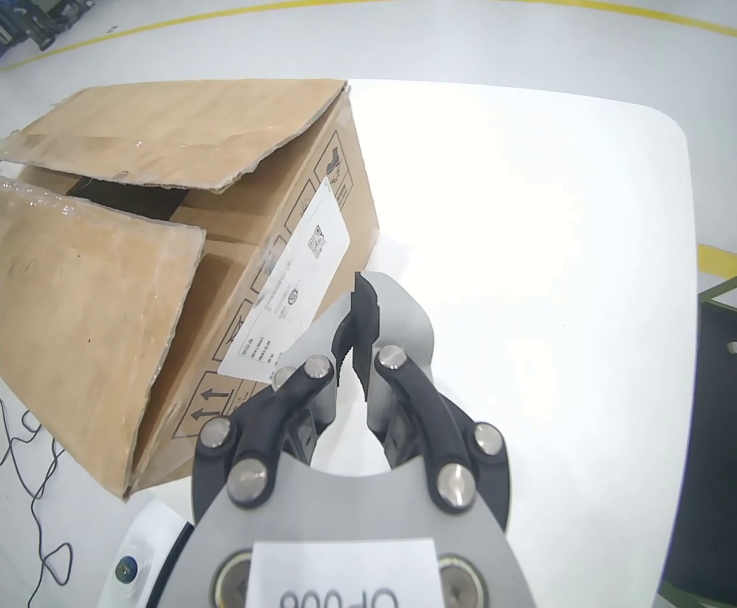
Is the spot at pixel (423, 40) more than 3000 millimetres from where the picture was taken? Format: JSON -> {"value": false}
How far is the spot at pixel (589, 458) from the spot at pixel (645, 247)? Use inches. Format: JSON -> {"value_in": 8.0}
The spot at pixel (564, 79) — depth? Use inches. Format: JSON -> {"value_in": 44.4}
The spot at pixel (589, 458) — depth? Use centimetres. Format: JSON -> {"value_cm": 20.0}
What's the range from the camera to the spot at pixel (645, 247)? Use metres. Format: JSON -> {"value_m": 0.243}
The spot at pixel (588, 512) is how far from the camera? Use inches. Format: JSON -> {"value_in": 7.4}
